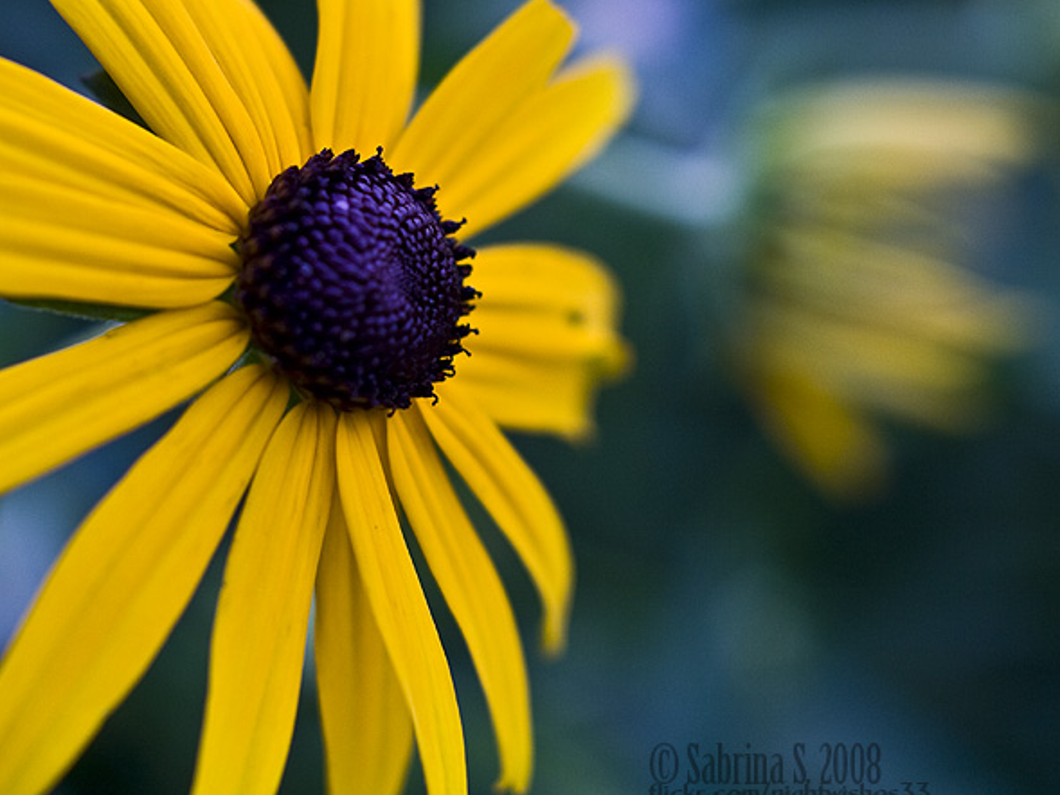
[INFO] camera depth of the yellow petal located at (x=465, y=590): 10.5 centimetres
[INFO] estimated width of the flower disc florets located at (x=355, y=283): 1.5 centimetres
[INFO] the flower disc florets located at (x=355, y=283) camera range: 10.0 centimetres
